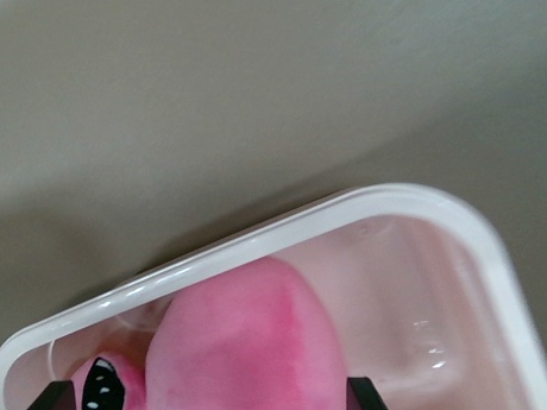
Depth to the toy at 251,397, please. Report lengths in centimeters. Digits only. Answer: 26.5
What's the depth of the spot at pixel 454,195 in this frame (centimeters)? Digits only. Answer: 36.3
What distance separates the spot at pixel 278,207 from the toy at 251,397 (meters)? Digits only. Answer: 0.161
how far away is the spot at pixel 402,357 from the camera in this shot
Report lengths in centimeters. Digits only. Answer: 36.7
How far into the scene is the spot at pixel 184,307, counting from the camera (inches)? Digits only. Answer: 11.2
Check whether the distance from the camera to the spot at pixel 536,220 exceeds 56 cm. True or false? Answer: False.
